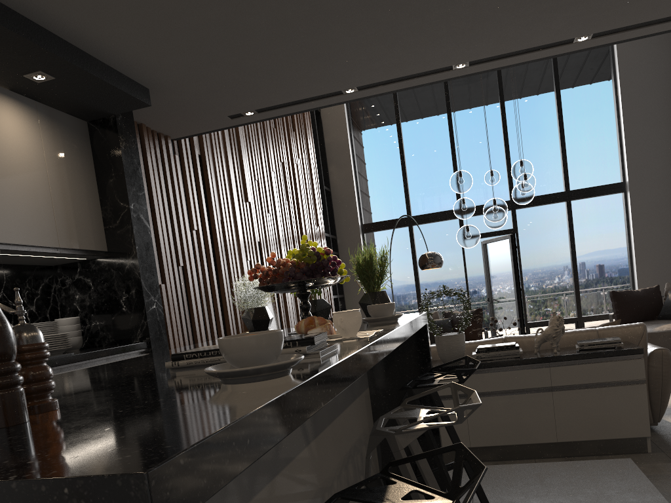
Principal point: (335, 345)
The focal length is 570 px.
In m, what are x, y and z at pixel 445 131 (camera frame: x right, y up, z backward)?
(1.87, 3.60, -9.70)

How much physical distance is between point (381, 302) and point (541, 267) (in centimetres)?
794

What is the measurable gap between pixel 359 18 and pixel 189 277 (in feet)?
7.42

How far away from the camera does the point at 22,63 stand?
270 cm

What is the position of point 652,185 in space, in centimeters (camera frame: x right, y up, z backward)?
(486, 244, -880)

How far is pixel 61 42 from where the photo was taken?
2.70m

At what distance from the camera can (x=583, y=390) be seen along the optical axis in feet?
12.5

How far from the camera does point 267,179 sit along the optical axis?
644 cm

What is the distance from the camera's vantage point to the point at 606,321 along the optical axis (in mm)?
9389

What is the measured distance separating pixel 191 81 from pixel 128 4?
2.96 feet

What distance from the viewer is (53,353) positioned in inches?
127

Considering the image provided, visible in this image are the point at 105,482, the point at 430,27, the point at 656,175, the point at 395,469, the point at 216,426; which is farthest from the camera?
the point at 656,175

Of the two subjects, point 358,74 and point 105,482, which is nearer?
point 105,482

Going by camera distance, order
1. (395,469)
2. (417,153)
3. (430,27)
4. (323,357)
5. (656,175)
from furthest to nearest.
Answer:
(417,153) → (656,175) → (430,27) → (395,469) → (323,357)

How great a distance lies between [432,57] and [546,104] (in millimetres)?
6765

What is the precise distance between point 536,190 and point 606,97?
1720mm

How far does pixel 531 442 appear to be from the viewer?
392 centimetres

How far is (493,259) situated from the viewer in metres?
10.2

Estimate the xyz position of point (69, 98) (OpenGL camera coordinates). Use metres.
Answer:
(-1.47, 1.36, -3.17)

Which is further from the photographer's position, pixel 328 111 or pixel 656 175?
pixel 328 111

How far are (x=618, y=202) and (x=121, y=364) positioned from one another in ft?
30.9

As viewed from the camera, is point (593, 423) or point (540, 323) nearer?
point (593, 423)

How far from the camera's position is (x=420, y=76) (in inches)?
150
